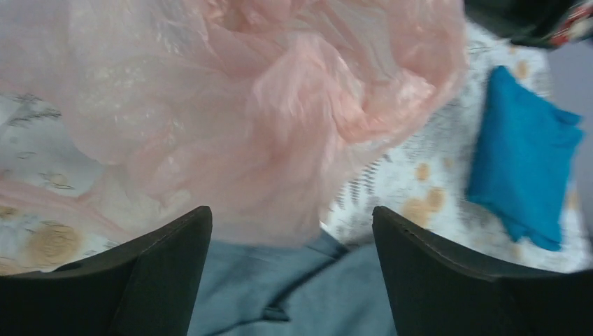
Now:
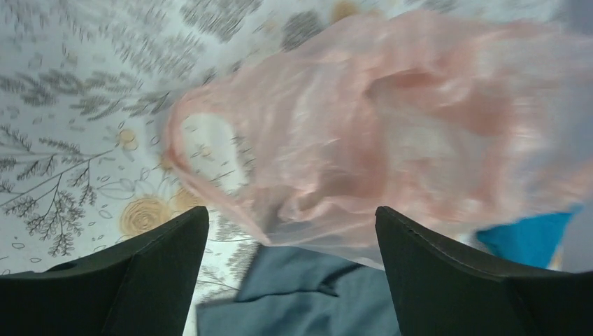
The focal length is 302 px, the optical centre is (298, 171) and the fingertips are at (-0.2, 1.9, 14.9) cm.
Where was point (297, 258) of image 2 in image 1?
[225, 284]
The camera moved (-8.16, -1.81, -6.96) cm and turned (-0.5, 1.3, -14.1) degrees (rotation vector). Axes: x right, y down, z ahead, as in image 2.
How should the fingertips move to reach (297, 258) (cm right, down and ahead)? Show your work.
Match in image 1: (225, 284)
Lens distortion: small
With the camera's turn undone = (225, 284) rotated by (0.5, -1.3, 14.1) degrees = (193, 260)
Shift in x = 193 - 297 = -104 px
Pixels from centre = 193 - 298 = -105 px
Depth = (focal length × move right - pixels from centre × move ahead) / shift = (302 × (-8.16) - (-105) × (-6.96)) / (-104) = (-2464.32 - 730.8) / (-104) = -3195.12 / (-104) = 30.7 cm
Right of the camera = (x - centre x) × depth / focal length = (297 - 298) × 30.7 / 302 = -0.1 cm
Down from the camera = (y - centre y) × depth / focal length = (258 - 171) × 30.7 / 302 = 8.8 cm
From the fingertips = (right, down, depth) - fingertips = (-0.1, 8.8, 30.7) - (-0.2, 1.9, 14.9) = (0.1, 6.9, 15.8) cm
Between the fingers? no
